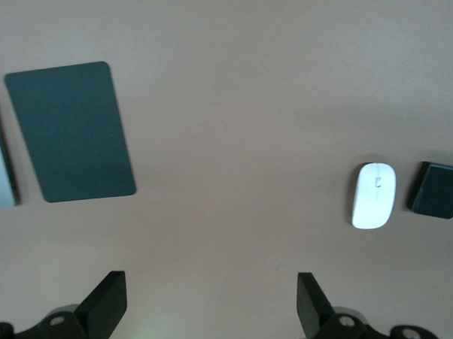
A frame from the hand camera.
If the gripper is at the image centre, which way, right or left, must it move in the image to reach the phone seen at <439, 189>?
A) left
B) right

B

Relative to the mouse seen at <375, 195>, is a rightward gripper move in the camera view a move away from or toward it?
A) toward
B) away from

A

